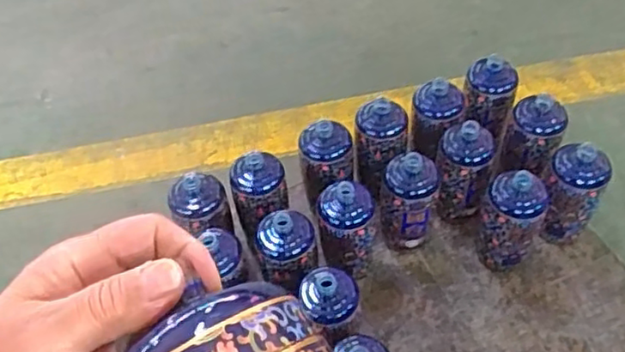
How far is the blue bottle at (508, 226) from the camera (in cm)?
92.2
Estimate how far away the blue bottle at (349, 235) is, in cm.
92.7
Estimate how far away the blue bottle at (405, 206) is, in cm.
96.0
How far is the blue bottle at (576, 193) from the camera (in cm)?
94.2
